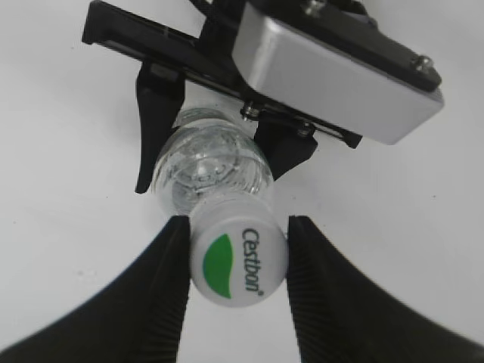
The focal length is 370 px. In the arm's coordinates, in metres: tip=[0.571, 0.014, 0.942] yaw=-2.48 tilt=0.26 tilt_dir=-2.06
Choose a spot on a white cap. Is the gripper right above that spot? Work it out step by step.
White cap: pixel (237, 258)
Spot straight below the gripper: (240, 245)
Error right in the image ≈ -0.004 m
Error up in the image ≈ 0.002 m
Image right, in the arm's axes = (cos(yaw), sin(yaw)) = (cos(-2.48), sin(-2.48)) = (-0.789, -0.614)
Image up, in the arm's axes = (-sin(yaw), cos(yaw)) = (0.614, -0.789)
Move = error right · image right + error up · image up = -0.004 · (-0.789, -0.614) + 0.002 · (0.614, -0.789) = (0.004, 0.001) m
New position = tip + move = (0.571, 0.014) + (0.004, 0.001) = (0.575, 0.015) m
Distance to move = √(0.004² + 0.001²) = 0.004 m
Lined up (within 0.02 m)? 0.004 < 0.02, so yes
